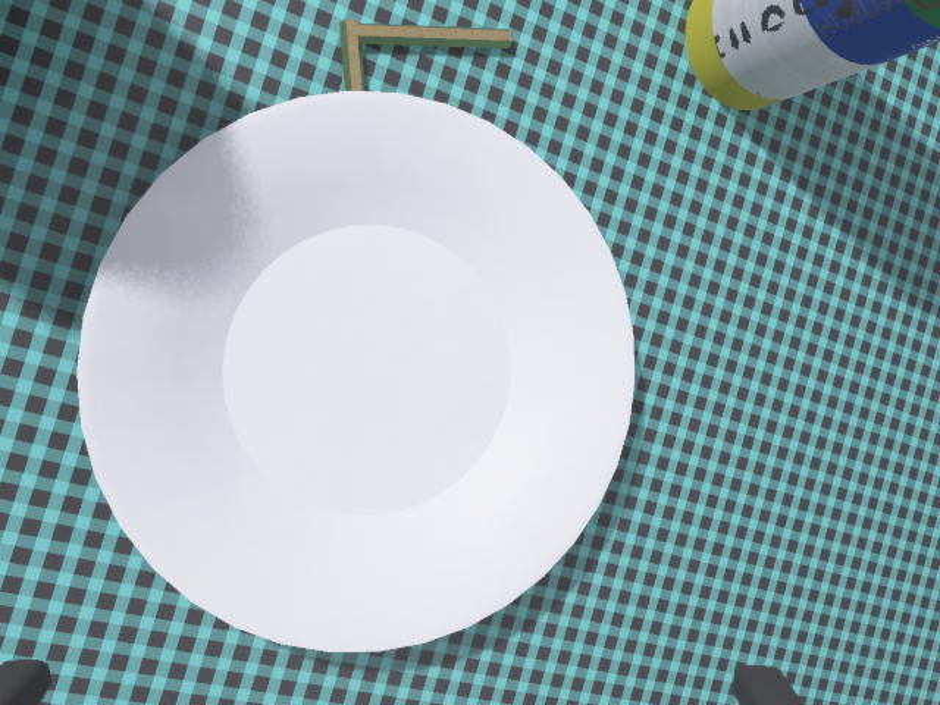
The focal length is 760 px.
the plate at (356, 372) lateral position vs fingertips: Left 0.023 metres
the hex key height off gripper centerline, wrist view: Up 0.089 metres
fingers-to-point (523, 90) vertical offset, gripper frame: Up 0.074 metres
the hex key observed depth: 0.228 metres
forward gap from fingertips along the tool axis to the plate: 0.129 metres
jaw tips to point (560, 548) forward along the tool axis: 0.115 metres
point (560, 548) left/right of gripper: Right
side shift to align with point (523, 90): Right 0.028 metres
